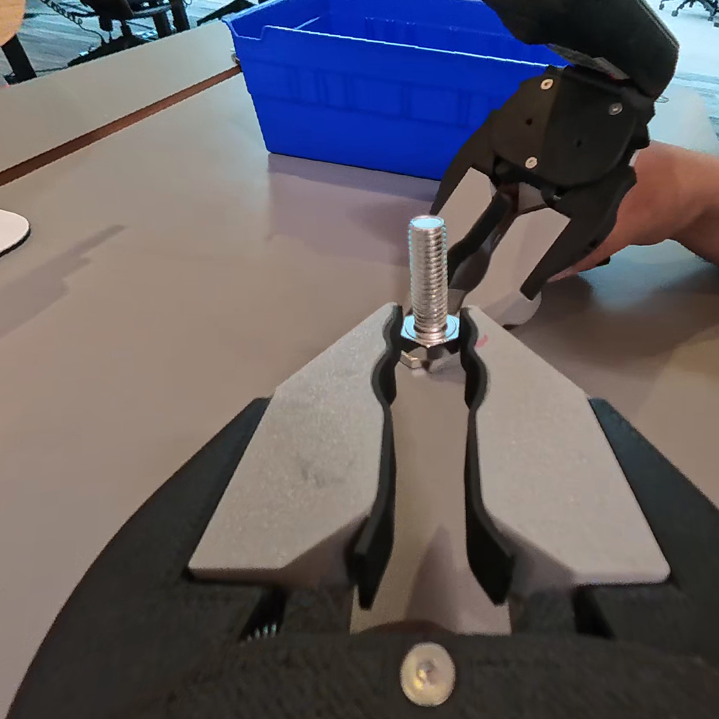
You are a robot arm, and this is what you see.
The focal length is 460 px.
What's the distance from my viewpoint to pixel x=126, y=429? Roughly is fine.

24 centimeters.

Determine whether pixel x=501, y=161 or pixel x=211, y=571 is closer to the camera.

Pixel x=211, y=571.

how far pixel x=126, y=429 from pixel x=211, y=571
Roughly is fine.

19 centimeters.

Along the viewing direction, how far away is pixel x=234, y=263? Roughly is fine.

33 centimeters.

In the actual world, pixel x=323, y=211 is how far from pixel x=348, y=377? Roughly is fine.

29 centimeters.

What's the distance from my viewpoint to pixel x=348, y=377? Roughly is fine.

10 centimeters.

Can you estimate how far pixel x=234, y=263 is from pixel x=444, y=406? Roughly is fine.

18 centimeters.

